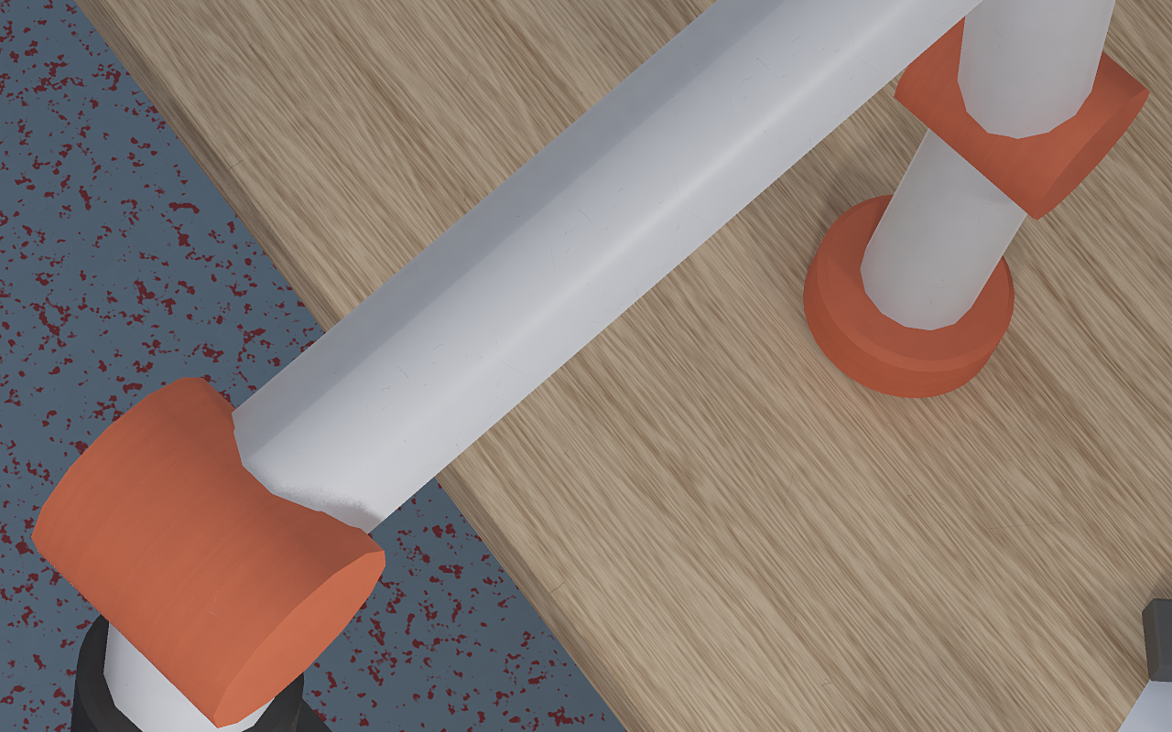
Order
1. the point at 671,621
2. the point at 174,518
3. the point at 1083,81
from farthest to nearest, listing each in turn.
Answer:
the point at 671,621, the point at 1083,81, the point at 174,518

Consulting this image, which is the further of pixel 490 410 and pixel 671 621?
pixel 671 621

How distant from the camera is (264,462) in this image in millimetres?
949

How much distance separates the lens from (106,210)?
7.224 ft

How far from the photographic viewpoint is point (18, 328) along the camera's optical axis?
84.47 inches

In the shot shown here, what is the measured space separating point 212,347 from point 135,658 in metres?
1.20

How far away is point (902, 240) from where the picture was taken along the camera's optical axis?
1.43 meters

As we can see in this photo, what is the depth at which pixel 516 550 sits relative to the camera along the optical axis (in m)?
1.42

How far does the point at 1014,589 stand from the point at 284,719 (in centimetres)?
53.2

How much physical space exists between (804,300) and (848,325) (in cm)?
4.2

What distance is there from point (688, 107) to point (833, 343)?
51.6 cm

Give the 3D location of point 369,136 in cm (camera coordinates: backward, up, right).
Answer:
(-151.1, 11.1, -10.5)

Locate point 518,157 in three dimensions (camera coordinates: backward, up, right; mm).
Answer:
(-1521, 102, -33)

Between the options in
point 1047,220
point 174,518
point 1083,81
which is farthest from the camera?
point 1047,220

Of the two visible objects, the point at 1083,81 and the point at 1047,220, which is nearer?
the point at 1083,81

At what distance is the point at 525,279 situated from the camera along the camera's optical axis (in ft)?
3.17

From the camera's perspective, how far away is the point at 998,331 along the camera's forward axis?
1.48 m

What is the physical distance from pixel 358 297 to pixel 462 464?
0.320 feet

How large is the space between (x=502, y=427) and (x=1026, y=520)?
254 millimetres

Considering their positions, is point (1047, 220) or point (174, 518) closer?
point (174, 518)

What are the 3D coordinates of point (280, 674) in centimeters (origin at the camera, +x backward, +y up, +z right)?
(-97.4, -9.7, -9.6)

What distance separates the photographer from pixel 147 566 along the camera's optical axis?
936 millimetres

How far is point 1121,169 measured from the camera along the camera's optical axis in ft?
5.20
